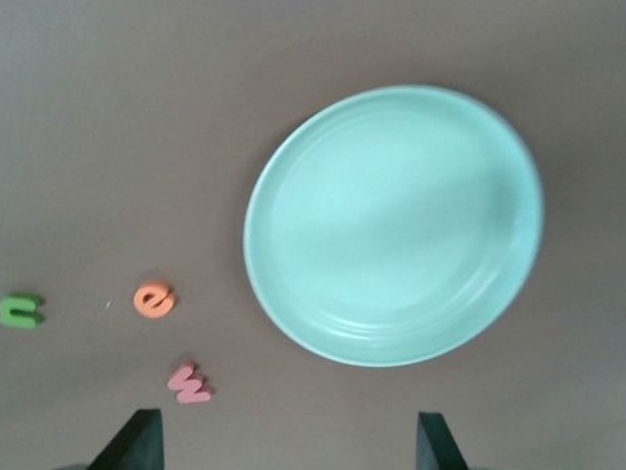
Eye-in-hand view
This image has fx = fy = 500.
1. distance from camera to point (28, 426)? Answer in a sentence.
That's 0.396 m.
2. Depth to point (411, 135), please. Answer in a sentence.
I'd say 0.322 m.
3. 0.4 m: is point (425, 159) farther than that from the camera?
no
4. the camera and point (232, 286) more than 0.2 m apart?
yes
